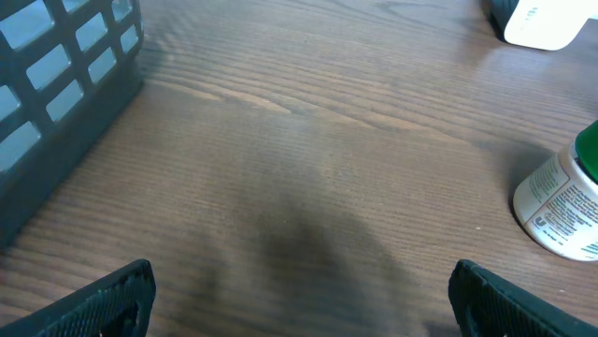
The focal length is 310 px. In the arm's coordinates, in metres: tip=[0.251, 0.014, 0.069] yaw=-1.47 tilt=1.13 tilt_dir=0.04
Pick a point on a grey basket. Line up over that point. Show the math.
Grey basket: pixel (71, 40)
Where the gripper would land: (279, 328)
Error right in the picture ≈ -0.122 m
Error up in the picture ≈ 0.118 m
Picture right, in the arm's axes = (cos(yaw), sin(yaw)) = (cos(-1.47), sin(-1.47)) = (0.101, -0.995)
Picture up, in the arm's axes = (-sin(yaw), cos(yaw)) = (0.995, 0.101)
Move = error right × picture right + error up × picture up = -0.122 × (0.101, -0.995) + 0.118 × (0.995, 0.101) = (0.105, 0.133) m
New position = tip + move = (0.251, 0.014) + (0.105, 0.133) = (0.356, 0.147) m
Distance to move = √(0.105² + 0.133²) = 0.169 m
Lined up to begin with (within 0.02 m)? 0.169 ≥ 0.02, so no
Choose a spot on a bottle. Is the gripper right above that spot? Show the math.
Bottle: pixel (555, 199)
Where the gripper would land: (279, 328)
Error right in the picture ≈ 0.171 m
Error up in the picture ≈ 0.071 m
Picture right, in the arm's axes = (cos(yaw), sin(yaw)) = (cos(-1.47), sin(-1.47)) = (0.101, -0.995)
Picture up, in the arm's axes = (-sin(yaw), cos(yaw)) = (0.995, 0.101)
Move = error right × picture right + error up × picture up = 0.171 × (0.101, -0.995) + 0.071 × (0.995, 0.101) = (0.088, -0.163) m
New position = tip + move = (0.251, 0.014) + (0.088, -0.163) = (0.339, -0.149) m
Distance to move = √(0.088² + (-0.163)²) = 0.185 m
Lined up (within 0.02 m)? 0.185 ≥ 0.02, so no
